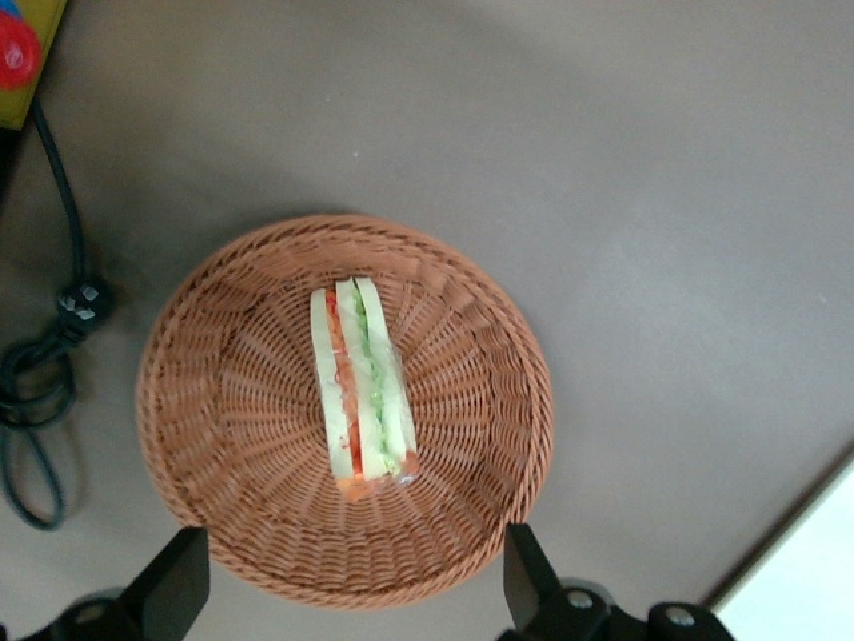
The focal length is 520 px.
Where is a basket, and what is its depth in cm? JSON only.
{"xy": [227, 415], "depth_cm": 40.6}
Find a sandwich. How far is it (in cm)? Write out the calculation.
Position in the image: (360, 381)
Edge pixels: (321, 394), (404, 380)
Size in the image = sqrt((404 - 321)**2 + (394 - 380)**2) = 84 px
True size ~ 5.2 cm
Depth = focal length * true size / size in the image = 520 * 5.2 / 84 = 32.2 cm
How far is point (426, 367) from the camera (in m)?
0.392
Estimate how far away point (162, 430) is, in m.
0.372
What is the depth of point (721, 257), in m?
0.389
